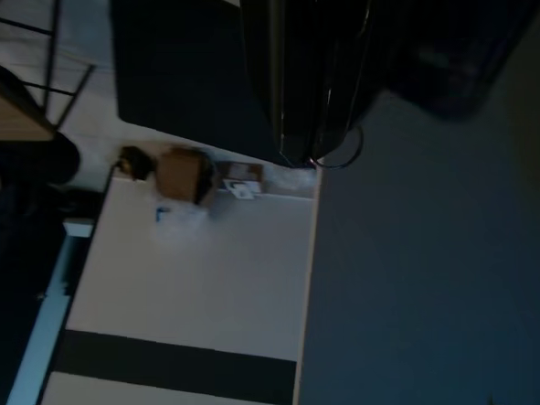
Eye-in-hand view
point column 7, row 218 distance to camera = 101.9 centimetres.
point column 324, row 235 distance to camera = 31.3 centimetres.
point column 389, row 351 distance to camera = 27.2 centimetres.
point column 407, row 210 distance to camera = 31.5 centimetres.
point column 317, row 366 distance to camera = 27.4 centimetres.
